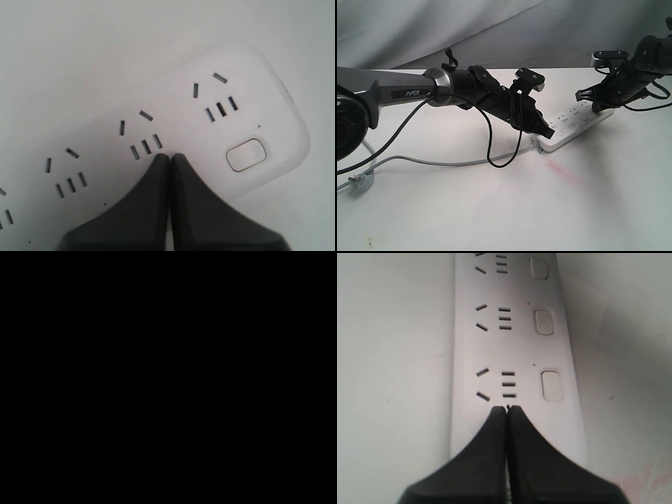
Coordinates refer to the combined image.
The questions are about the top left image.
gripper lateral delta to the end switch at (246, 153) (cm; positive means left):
-3.7
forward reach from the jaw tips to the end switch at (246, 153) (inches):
0.4
